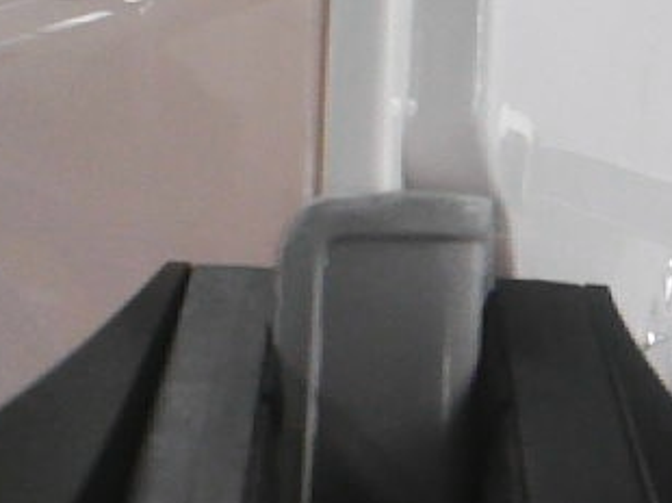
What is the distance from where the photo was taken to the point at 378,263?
0.104 meters

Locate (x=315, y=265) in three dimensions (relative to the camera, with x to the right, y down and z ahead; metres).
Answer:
(-0.002, 0.001, 0.103)

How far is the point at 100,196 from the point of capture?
7.16 inches

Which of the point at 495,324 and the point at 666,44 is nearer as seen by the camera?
the point at 495,324

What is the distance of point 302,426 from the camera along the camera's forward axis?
100 mm

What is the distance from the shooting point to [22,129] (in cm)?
19.3

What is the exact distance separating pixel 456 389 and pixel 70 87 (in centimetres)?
11.0

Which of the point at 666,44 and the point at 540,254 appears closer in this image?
the point at 540,254

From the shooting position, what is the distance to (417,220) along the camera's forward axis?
106 mm

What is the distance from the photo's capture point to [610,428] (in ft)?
0.292

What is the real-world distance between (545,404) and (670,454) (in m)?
0.011

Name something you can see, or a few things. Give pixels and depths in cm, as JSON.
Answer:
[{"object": "grey clasp", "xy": [384, 269], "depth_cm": 10.4}, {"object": "white bin", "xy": [81, 150], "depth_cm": 18.3}]

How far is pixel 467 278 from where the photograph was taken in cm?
10.4

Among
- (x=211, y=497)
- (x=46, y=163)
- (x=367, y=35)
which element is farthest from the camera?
(x=46, y=163)

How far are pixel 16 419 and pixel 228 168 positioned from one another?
3.11 inches

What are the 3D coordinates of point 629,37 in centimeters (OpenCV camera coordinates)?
(4.9, -3.6, 17.6)

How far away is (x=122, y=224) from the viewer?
0.590ft

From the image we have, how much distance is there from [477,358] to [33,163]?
0.375ft
